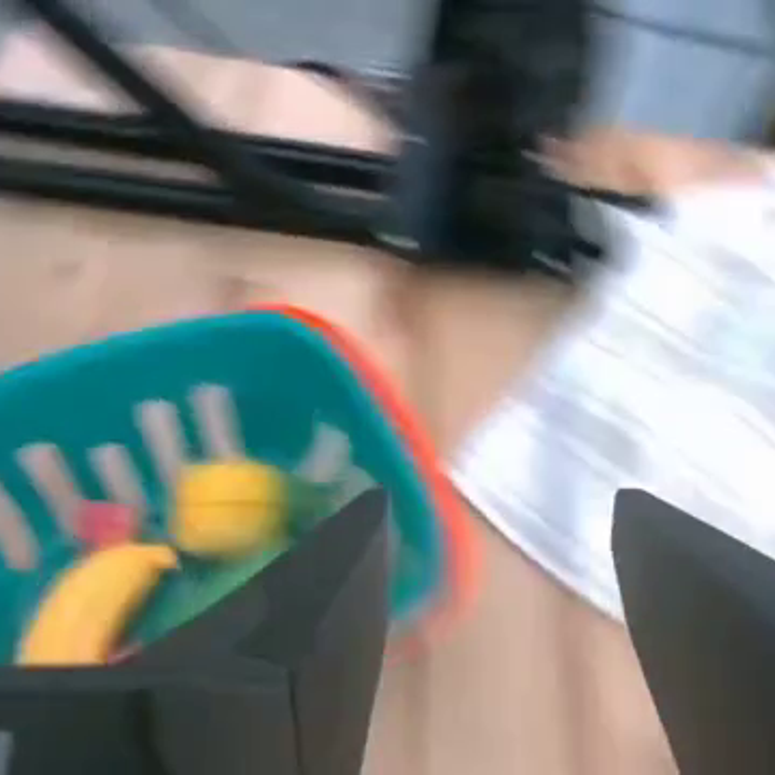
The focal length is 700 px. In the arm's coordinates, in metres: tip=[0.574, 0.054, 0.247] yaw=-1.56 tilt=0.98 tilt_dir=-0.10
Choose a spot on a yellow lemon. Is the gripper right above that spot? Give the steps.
Yellow lemon: pixel (229, 494)
Spot straight below the gripper: (375, 752)
Error right in the picture ≈ -0.079 m
Error up in the picture ≈ 0.102 m
Picture right, in the arm's axes = (cos(yaw), sin(yaw)) = (cos(-1.56), sin(-1.56)) = (0.011, -1.000)
Picture up, in the arm's axes = (-sin(yaw), cos(yaw)) = (1.000, 0.011)
Move = error right * picture right + error up * picture up = -0.079 * (0.011, -1.000) + 0.102 * (1.000, 0.011) = (0.101, 0.080) m
Goal = tip + move = (0.574, 0.054) + (0.101, 0.080) = (0.675, 0.134) m
Distance to move = sqrt(0.101^2 + 0.080^2) = 0.129 m
Lined up (within 0.02 m)? 0.129 >= 0.02, so no
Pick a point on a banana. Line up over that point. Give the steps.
Banana: pixel (100, 590)
Spot straight below the gripper: (375, 752)
Error right in the picture ≈ -0.125 m
Error up in the picture ≈ 0.054 m
Picture right, in the arm's axes = (cos(yaw), sin(yaw)) = (cos(-1.56), sin(-1.56)) = (0.011, -1.000)
Picture up, in the arm's axes = (-sin(yaw), cos(yaw)) = (1.000, 0.011)
Move = error right * picture right + error up * picture up = -0.125 * (0.011, -1.000) + 0.054 * (1.000, 0.011) = (0.053, 0.126) m
Goal = tip + move = (0.574, 0.054) + (0.053, 0.126) = (0.627, 0.180) m
Distance to move = sqrt(0.053^2 + 0.126^2) = 0.137 m
Already lined up (within 0.02 m)? 0.137 >= 0.02, so no
